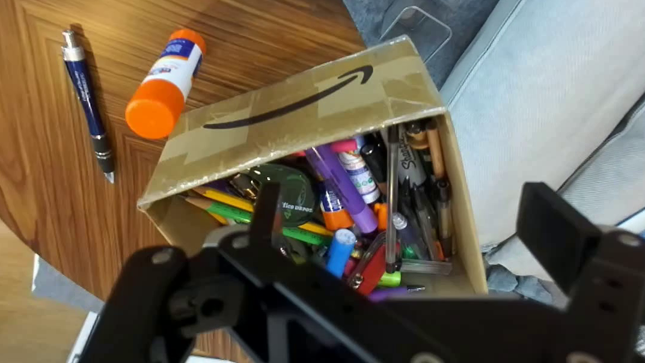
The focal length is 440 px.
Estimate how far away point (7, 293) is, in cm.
196.3
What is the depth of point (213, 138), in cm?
30.3
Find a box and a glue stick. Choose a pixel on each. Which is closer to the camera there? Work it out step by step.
Box: at (365, 93), depth ≈ 27.9 cm
Glue stick: at (156, 103), depth ≈ 24.2 cm
Comparison: 24.2 < 27.9
Answer: glue stick
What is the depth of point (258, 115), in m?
0.306
